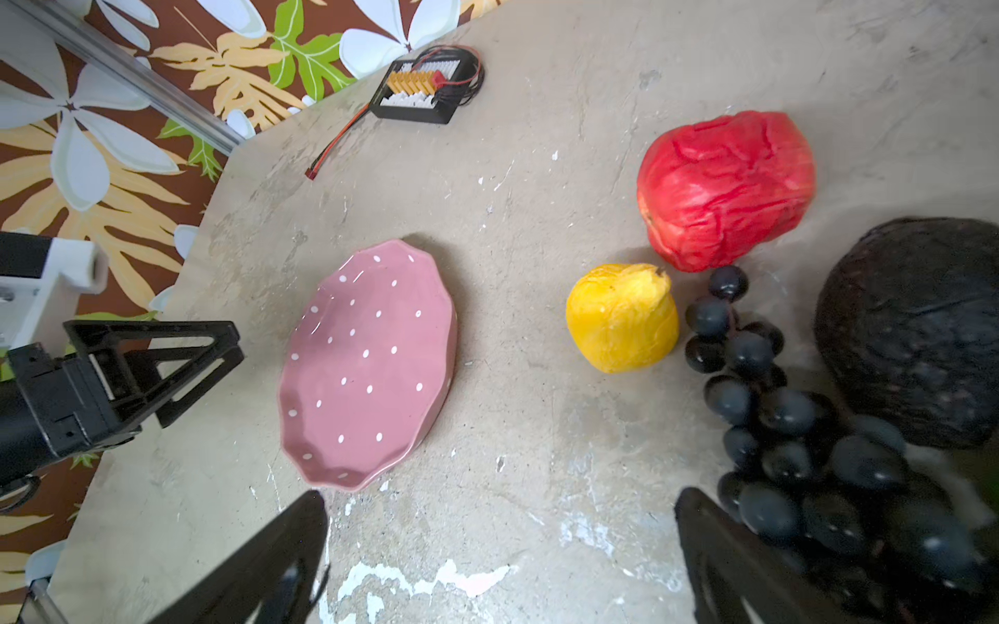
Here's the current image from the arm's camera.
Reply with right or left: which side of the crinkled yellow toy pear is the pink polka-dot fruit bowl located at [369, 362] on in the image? left
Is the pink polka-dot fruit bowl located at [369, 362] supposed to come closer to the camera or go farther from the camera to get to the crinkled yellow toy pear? closer
